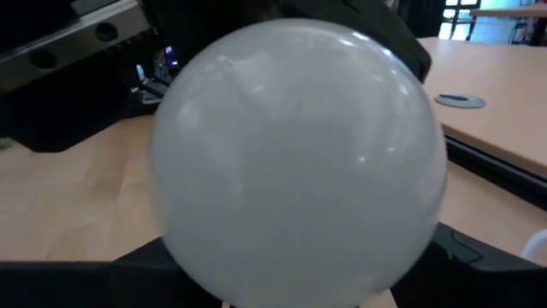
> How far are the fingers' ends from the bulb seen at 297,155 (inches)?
~2.3 in
